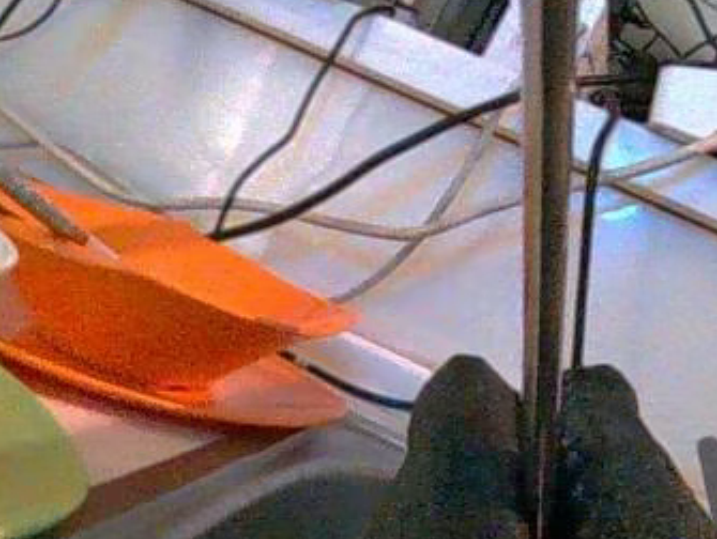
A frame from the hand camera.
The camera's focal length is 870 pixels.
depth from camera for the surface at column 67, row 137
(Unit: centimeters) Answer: 63.5 cm.
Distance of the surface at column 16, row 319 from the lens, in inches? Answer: 15.2 in.
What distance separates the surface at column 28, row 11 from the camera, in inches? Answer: 25.3 in.
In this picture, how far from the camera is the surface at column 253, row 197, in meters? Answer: 0.591 m.
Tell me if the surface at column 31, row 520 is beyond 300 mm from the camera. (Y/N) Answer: N.
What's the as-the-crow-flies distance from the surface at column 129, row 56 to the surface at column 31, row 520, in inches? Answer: 18.3 in.
